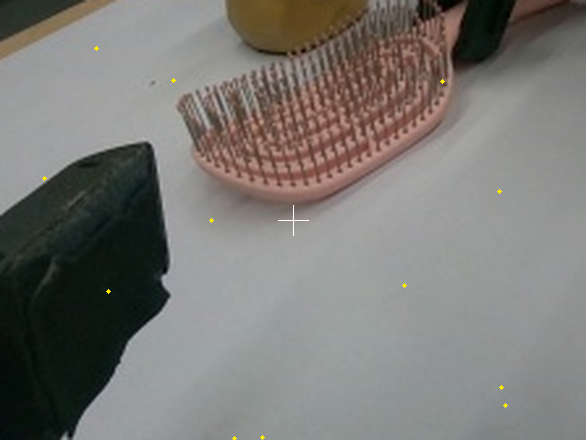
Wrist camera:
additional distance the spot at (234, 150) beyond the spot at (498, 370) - 8.1 cm
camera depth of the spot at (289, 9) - 29.5 cm
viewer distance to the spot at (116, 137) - 29.5 cm
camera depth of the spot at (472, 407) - 14.6 cm
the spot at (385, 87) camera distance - 24.0 cm
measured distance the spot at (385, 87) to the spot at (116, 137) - 13.9 cm
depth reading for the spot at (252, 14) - 30.6 cm
